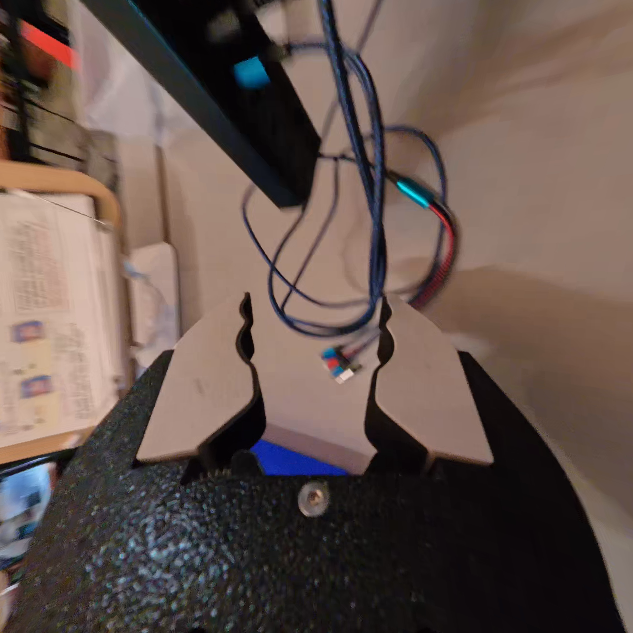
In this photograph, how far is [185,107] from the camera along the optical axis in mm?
102

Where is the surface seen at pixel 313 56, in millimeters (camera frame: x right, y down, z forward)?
(-3, -251, 257)

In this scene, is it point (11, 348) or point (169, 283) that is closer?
point (11, 348)

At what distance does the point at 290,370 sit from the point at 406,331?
22.0 centimetres

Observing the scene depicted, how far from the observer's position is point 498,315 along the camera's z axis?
0.603ft

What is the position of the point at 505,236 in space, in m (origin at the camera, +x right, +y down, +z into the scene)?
(0.127, -0.054, 0.178)

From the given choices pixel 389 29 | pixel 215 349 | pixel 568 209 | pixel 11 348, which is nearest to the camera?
pixel 215 349

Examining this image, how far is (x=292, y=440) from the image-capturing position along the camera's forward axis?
0.307 meters

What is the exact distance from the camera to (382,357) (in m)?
0.107

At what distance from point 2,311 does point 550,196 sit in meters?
0.516

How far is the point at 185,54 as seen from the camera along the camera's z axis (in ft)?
0.286

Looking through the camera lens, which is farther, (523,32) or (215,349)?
(523,32)

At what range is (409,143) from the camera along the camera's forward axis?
21.0cm

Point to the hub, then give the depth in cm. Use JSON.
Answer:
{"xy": [239, 113], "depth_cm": 10.7}

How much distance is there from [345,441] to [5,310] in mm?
400

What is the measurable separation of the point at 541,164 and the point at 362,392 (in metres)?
0.210

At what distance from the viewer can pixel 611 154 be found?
14.8 centimetres

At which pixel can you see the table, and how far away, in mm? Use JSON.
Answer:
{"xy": [513, 171], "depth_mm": 173}

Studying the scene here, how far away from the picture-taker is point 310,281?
27.7cm
